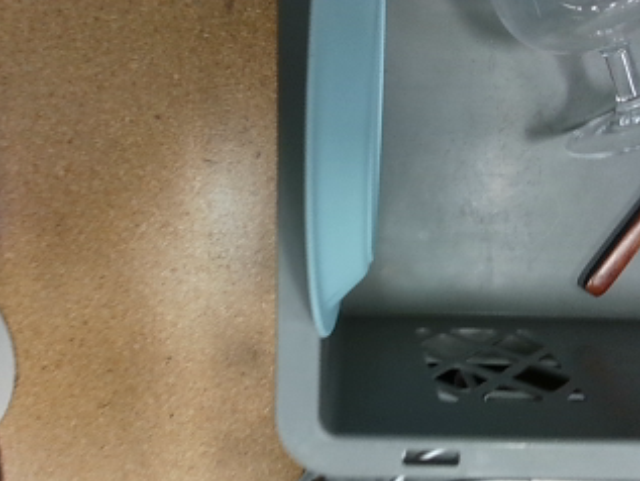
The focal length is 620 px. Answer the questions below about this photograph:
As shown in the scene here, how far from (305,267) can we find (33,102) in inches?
9.32

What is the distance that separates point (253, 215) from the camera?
1.219 ft

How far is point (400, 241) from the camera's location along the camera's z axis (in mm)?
327

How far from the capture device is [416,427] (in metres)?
0.229

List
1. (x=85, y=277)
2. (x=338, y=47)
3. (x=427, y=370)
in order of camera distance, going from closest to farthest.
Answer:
(x=338, y=47)
(x=427, y=370)
(x=85, y=277)

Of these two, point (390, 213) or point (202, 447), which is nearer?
point (390, 213)

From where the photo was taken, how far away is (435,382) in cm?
26.2

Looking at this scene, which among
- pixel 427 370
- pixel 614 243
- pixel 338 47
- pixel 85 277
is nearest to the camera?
pixel 338 47

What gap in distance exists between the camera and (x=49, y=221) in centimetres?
37.4

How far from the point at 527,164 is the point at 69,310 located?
0.281 m

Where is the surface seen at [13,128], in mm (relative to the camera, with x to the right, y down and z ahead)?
(-178, -65, 363)

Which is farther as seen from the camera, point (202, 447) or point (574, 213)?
point (202, 447)

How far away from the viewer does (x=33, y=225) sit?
374 millimetres

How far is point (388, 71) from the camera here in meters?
0.312

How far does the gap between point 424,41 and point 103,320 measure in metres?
0.250

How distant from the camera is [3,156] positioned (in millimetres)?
367

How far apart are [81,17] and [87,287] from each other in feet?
0.517

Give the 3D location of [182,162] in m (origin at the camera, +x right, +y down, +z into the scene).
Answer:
(-0.081, -0.046, 0.366)

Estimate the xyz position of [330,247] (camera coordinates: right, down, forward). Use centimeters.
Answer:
(0.3, 0.2, 18.5)

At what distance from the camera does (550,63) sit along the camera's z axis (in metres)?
0.307

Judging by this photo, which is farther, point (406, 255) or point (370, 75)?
point (406, 255)

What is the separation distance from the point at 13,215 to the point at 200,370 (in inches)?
5.75

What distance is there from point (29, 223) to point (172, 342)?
0.111 meters
